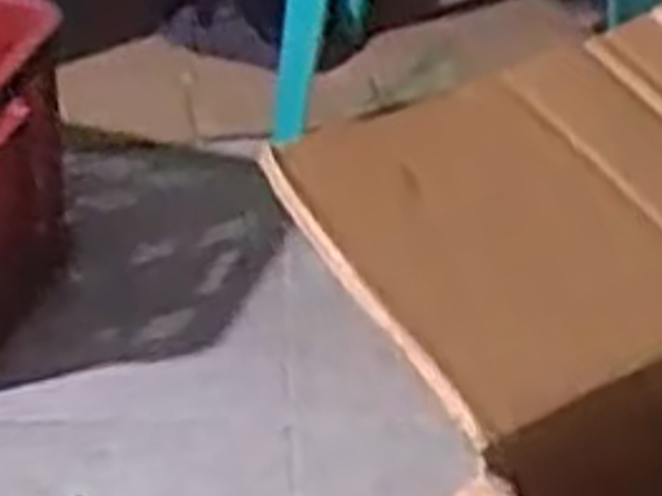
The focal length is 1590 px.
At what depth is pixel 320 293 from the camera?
1703 millimetres

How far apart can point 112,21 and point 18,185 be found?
108.6 centimetres

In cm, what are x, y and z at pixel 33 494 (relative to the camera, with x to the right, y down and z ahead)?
(-29.1, 24.3, 154.9)

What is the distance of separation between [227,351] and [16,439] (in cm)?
23.9

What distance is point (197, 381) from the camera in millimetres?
1639

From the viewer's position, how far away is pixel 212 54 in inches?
85.95

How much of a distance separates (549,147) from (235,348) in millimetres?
1033

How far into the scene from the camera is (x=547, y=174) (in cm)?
65.5

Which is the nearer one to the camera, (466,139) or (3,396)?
(466,139)

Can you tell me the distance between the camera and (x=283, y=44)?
2084mm

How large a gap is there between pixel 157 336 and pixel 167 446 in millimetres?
165

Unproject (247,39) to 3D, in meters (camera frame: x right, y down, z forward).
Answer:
(-0.110, -0.276, 2.105)

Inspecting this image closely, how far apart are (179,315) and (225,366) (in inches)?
4.45

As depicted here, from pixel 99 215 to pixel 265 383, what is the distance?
16.10 inches

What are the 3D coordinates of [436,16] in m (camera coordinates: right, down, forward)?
(0.156, -0.345, 2.398)

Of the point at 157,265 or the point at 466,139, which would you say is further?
the point at 157,265

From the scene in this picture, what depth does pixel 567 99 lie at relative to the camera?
66.1 cm

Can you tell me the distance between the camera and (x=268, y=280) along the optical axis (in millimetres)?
1750

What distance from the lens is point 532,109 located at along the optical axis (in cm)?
65.5

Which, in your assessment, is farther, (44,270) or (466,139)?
(44,270)

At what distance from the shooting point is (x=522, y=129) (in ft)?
2.154
